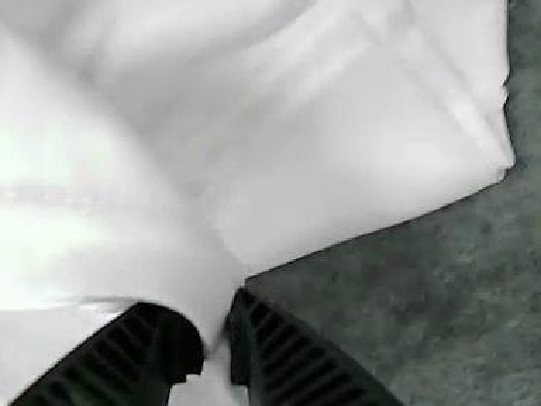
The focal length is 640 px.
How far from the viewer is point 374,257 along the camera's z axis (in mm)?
244

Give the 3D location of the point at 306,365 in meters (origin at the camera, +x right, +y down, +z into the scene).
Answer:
(0.006, 0.026, 0.104)

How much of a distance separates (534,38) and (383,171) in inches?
2.79

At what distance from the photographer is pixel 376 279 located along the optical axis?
0.806ft

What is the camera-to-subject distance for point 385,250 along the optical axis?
24.4 centimetres

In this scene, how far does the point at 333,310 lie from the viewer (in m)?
0.246

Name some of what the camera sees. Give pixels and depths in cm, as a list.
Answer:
- white shirt [224, 79]: 21.9 cm

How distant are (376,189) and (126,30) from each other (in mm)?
102

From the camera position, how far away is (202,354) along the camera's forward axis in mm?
126

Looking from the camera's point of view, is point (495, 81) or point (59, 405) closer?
point (59, 405)

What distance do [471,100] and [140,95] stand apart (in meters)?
0.114

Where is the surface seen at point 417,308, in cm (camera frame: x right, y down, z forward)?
(5.6, 4.0, 25.0)

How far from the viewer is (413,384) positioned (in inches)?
10.06

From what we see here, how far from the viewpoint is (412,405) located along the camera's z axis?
257 mm

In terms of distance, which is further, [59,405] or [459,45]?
[459,45]

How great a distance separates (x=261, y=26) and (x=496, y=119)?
0.290 ft

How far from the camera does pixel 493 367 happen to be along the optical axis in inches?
10.16

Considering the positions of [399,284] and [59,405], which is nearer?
[59,405]
